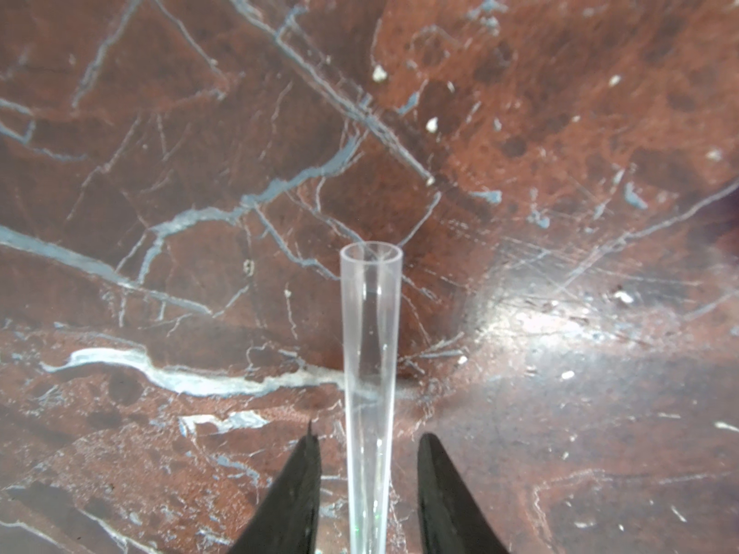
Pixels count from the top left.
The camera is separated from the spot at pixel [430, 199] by 77 mm.
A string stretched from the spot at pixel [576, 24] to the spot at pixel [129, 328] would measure 143 mm.
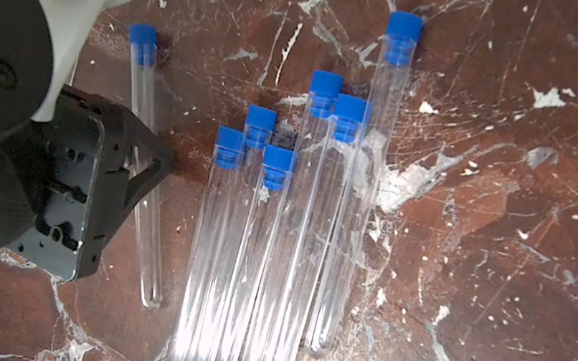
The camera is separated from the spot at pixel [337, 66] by 248 mm.
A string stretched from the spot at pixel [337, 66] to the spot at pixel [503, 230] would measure 108 mm.
